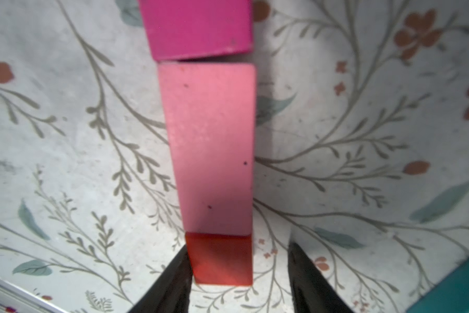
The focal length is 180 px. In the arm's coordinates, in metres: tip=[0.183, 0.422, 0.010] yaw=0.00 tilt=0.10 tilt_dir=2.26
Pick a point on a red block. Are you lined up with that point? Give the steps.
Red block: pixel (220, 254)
Spot straight below the gripper: (243, 253)
Gap right in the picture: about -0.010 m
Gap up in the picture: about 0.014 m
Picture right, in the arm's axes = (cos(yaw), sin(yaw)) = (cos(0.00), sin(0.00)) = (1.000, 0.000)
Picture up, in the arm's axes = (-sin(yaw), cos(yaw)) = (0.000, 1.000)
Move = gap right * picture right + gap up * picture up = -0.010 * (1.000, 0.000) + 0.014 * (0.000, 1.000) = (-0.010, 0.014) m
Target = tip + move = (0.183, 0.422) + (-0.010, 0.014) = (0.173, 0.436) m
Distance to move = sqrt((-0.010)^2 + 0.014^2) = 0.017 m
Lined up (within 0.02 m)? 0.017 < 0.02, so yes
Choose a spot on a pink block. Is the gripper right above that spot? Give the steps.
Pink block: pixel (212, 183)
Spot straight below the gripper: (243, 253)
Gap right in the picture: about -0.011 m
Gap up in the picture: about 0.050 m
Picture right, in the arm's axes = (cos(yaw), sin(yaw)) = (cos(0.00), sin(0.00)) = (1.000, 0.000)
Picture up, in the arm's axes = (-sin(yaw), cos(yaw)) = (0.000, 1.000)
Move = gap right * picture right + gap up * picture up = -0.011 * (1.000, 0.000) + 0.050 * (0.000, 1.000) = (-0.011, 0.050) m
Target = tip + move = (0.183, 0.422) + (-0.011, 0.050) = (0.172, 0.472) m
Distance to move = sqrt((-0.011)^2 + 0.050^2) = 0.051 m
Lined up (within 0.02 m)? 0.051 >= 0.02, so no
